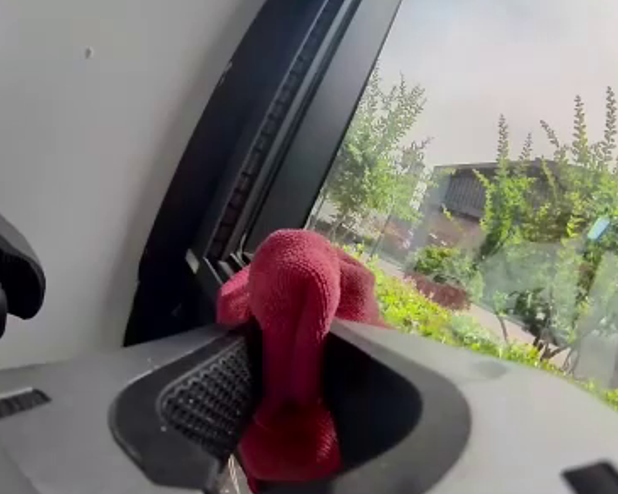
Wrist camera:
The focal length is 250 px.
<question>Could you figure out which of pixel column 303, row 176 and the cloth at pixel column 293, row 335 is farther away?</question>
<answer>pixel column 303, row 176</answer>
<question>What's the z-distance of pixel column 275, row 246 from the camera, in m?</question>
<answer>0.096</answer>
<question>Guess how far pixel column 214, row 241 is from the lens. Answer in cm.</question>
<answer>20.0</answer>
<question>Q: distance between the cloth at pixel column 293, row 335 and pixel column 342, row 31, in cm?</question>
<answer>25.4</answer>
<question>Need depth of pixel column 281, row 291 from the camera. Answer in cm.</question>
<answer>9.0</answer>
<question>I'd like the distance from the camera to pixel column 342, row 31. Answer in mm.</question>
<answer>187</answer>
